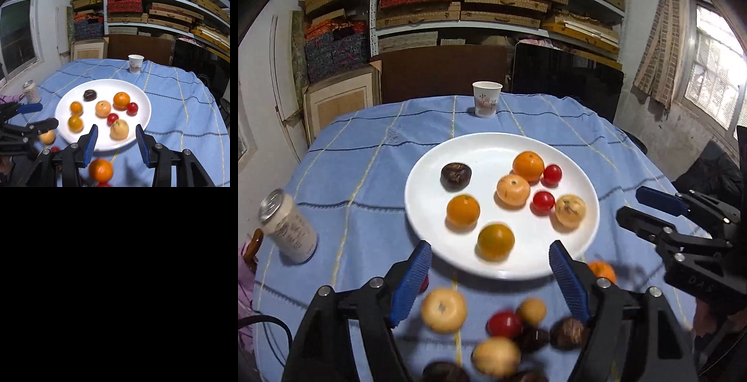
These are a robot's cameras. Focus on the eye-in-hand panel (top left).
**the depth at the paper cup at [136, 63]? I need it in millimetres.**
440 mm

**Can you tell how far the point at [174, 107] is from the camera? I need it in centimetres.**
28.1 cm

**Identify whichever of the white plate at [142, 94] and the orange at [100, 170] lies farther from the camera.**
the white plate

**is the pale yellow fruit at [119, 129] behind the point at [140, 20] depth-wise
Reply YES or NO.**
NO

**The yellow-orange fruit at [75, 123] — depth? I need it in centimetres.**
20.5 cm

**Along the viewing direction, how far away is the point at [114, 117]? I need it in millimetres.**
222 mm

